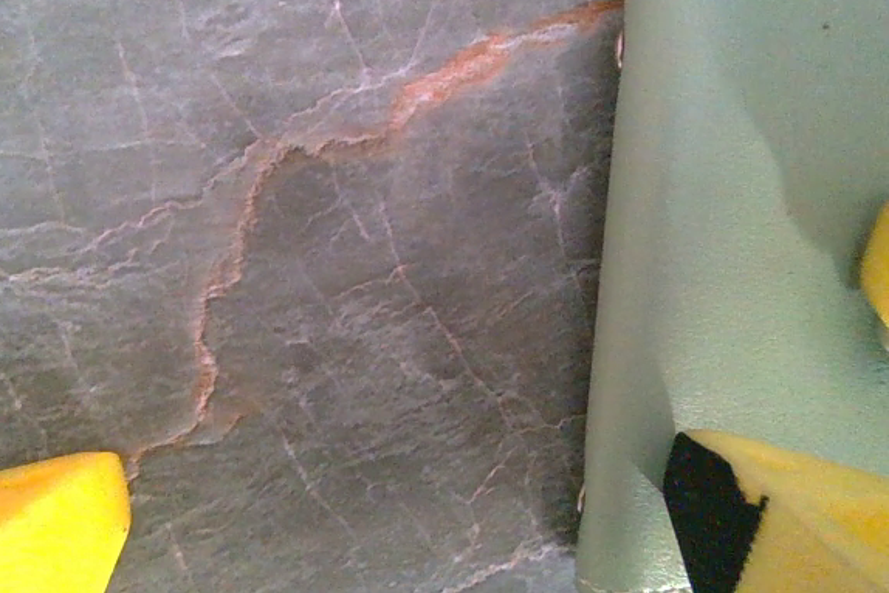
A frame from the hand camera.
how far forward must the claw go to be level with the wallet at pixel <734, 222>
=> 1.2 cm.
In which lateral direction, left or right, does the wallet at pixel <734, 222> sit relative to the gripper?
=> Right.
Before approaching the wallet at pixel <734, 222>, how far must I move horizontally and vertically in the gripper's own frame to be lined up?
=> Right 5.0 cm / up 3.6 cm.
